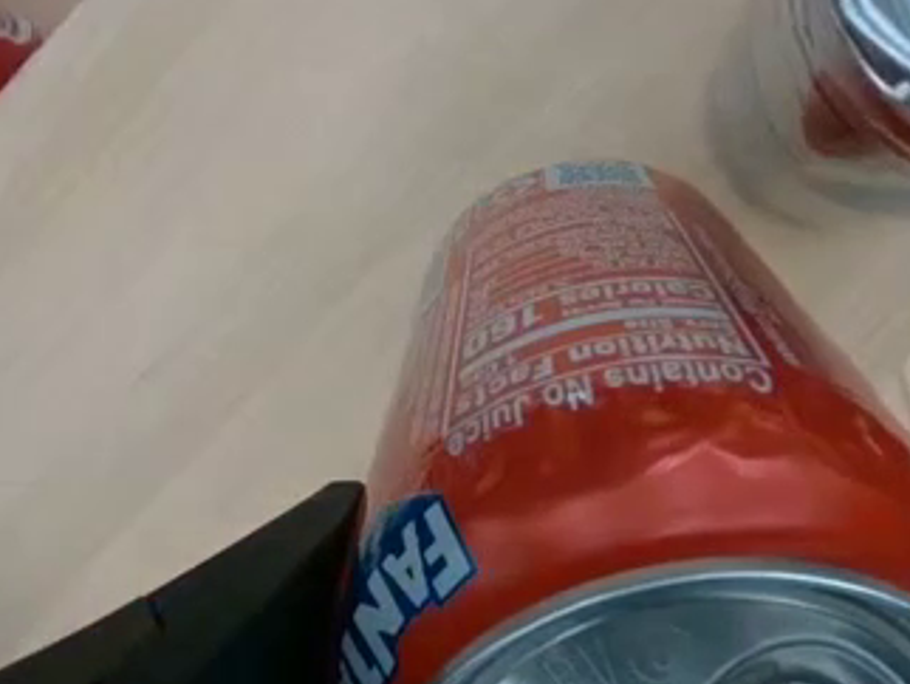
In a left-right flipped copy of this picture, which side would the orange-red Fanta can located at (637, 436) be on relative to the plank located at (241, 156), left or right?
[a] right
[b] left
[b]
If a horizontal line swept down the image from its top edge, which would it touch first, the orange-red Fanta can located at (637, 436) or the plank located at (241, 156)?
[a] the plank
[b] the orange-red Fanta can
[a]
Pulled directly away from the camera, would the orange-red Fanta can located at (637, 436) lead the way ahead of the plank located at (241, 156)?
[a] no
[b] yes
[a]
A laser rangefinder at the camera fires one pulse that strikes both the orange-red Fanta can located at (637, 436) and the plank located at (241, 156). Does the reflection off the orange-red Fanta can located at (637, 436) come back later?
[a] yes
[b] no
[b]
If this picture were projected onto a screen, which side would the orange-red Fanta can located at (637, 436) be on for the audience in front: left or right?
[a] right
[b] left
[a]
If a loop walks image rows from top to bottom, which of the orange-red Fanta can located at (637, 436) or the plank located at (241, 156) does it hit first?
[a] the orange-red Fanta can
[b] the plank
[b]
